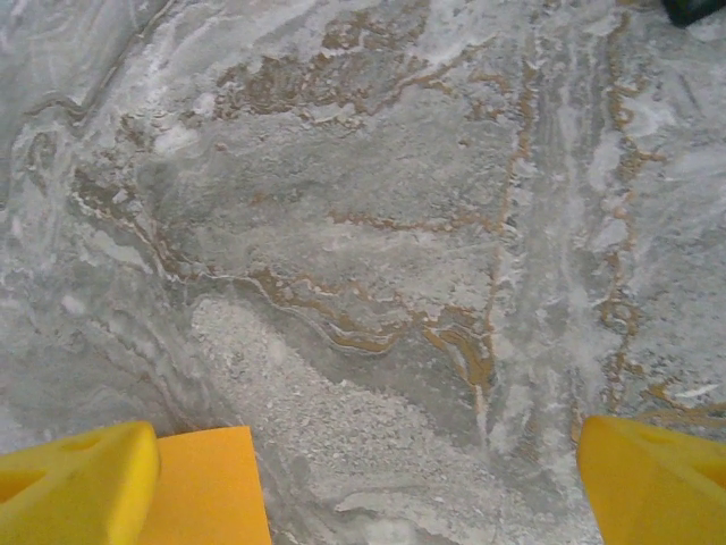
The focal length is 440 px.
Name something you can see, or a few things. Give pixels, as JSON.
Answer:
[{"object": "sheet", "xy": [210, 489]}]

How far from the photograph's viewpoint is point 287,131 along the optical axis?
8.01 inches

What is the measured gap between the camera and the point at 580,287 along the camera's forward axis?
0.140 metres

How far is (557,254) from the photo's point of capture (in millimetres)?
143

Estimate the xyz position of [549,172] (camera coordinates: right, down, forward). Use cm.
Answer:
(6.0, -3.3, 14.4)

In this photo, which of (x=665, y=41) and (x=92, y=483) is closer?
(x=92, y=483)

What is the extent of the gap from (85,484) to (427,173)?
0.453 ft

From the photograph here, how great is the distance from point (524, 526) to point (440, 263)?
95 millimetres

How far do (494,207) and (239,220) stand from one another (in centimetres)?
12.7

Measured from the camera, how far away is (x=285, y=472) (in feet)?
0.687

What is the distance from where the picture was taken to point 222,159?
0.747 feet

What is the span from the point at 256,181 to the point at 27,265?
266 mm

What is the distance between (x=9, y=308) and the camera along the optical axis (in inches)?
14.87

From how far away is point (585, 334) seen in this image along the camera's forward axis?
13.9 centimetres

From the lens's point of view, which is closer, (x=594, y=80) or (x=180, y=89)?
(x=594, y=80)

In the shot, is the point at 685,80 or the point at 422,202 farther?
the point at 422,202

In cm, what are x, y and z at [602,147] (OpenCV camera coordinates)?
(7.3, -3.9, 13.5)

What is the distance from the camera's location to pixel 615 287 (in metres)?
0.134
